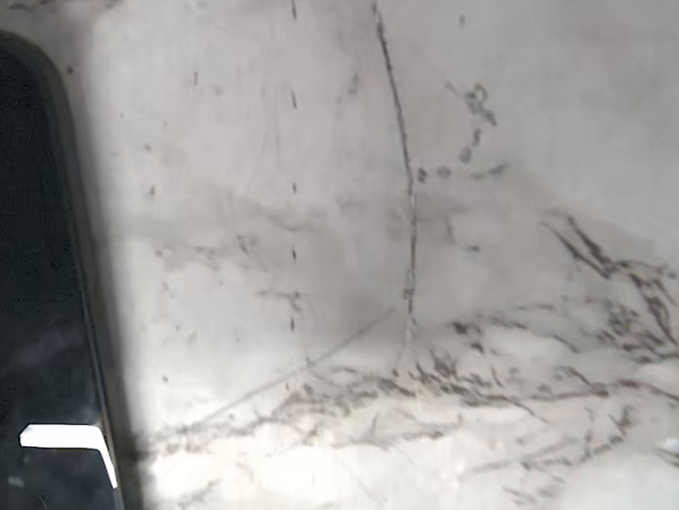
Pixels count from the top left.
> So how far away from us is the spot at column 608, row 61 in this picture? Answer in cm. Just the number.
10.8
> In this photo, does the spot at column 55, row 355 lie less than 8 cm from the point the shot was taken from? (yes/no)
no
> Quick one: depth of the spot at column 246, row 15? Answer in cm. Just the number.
10.6
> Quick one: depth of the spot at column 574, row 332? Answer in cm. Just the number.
11.9
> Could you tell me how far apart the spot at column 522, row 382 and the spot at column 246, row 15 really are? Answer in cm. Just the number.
9.6
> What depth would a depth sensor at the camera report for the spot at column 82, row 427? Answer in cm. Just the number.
11.4
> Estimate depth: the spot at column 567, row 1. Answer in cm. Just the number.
10.6
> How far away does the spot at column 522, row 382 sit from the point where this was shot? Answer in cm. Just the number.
12.2
